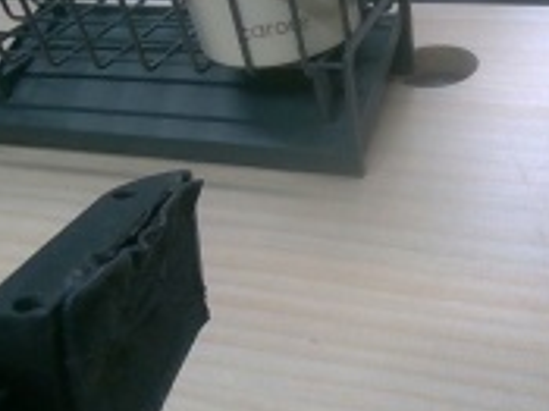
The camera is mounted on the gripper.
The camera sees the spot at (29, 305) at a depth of 7 cm.
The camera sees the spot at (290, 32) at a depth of 29 cm.
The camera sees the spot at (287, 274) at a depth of 27 cm.
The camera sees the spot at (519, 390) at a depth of 20 cm.
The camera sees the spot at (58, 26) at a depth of 42 cm.
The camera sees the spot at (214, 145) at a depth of 33 cm.
